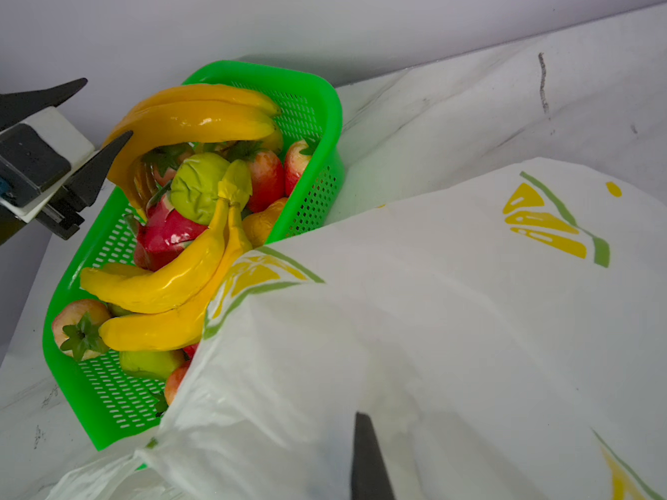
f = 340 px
Q: 0.3 metres — is the spot at pixel [395, 148] closer than that to the camera?
A: No.
Q: how far away is the spot at pixel [184, 37] from the camera in this shot
[meters] Roughly is fine.
A: 0.44 metres.
Q: So how much further back is the spot at pixel [167, 43] than the spot at pixel [625, 84], then, in meters? Roughly is fine.
A: 0.16 metres.
Q: Tell me the distance from the viewpoint to the spot at pixel [353, 469]. [meters] Roughly is fine.
A: 0.07 metres.
Q: depth of the spot at pixel [548, 124]
[meters] Roughly is fine.
A: 0.31 metres.
Q: Report the depth value at the spot at pixel [228, 157]. [meters] Roughly is fine.
A: 0.37 metres.
Q: Could you tell me how far apart the spot at pixel [353, 469] and the spot at pixel [184, 37] really are, in meters? Roughly is fine.
A: 0.52 metres.
